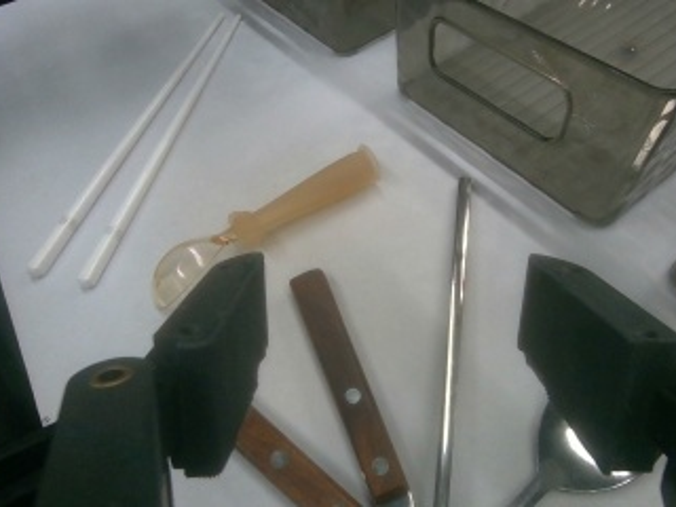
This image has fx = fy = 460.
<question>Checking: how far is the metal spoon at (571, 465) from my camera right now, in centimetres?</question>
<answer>Its depth is about 15.4 cm.</answer>
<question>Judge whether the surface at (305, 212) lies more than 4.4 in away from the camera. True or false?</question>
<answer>true</answer>
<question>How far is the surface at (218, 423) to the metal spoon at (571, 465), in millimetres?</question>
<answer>They're about 137 mm apart.</answer>
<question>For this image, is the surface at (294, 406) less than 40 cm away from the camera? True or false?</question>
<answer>true</answer>
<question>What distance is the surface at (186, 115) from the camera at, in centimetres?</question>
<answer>Estimated at 29.8 cm.</answer>
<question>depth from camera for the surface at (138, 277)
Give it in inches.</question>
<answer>Roughly 9.1 in.</answer>
